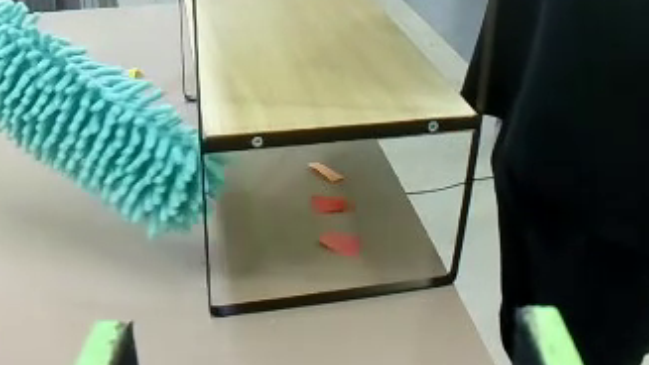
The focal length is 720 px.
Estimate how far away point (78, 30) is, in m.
1.186
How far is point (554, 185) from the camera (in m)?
0.675
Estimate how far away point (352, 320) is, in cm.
53.1
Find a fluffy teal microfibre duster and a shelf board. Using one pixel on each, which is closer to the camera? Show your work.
Fluffy teal microfibre duster: at (92, 121), depth: about 53.3 cm
Shelf board: at (302, 58), depth: about 60.2 cm
Comparison: 53.3 < 60.2
Answer: fluffy teal microfibre duster
